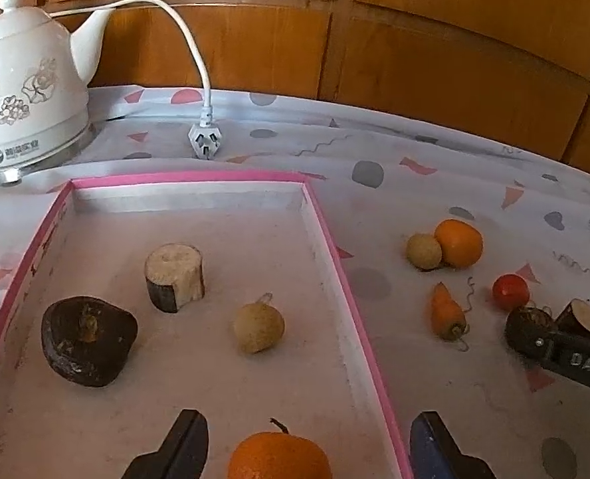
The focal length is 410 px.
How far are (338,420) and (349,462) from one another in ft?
0.074

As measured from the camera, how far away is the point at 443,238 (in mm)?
295

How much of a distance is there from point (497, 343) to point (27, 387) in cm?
28.4

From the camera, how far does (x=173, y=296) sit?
0.213 m

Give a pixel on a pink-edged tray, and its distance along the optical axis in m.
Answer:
(357, 325), 0.193 m

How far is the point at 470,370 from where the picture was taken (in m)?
0.219

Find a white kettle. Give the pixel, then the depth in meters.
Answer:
(20, 109), 0.305 meters

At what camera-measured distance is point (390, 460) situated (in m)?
0.142

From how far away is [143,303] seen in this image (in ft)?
0.731

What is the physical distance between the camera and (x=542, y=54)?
17.29 inches

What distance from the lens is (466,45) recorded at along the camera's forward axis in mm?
448

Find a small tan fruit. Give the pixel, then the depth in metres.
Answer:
[259, 327], 0.196 metres

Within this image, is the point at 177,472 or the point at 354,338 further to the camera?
the point at 354,338

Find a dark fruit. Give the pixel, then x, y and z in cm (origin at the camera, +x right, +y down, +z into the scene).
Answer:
[85, 339], at (-9.8, 4.3, 16.8)

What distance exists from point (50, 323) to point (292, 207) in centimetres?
19.6

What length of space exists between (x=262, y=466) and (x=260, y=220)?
0.198m

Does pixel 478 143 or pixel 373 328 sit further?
pixel 478 143

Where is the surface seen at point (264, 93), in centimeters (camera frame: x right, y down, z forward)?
(-3.9, -18.5, 49.1)

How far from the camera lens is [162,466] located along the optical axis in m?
0.074

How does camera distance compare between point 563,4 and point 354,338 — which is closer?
point 354,338

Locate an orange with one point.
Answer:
(278,476)

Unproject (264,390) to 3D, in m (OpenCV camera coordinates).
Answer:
(-0.015, 0.073, 0.187)
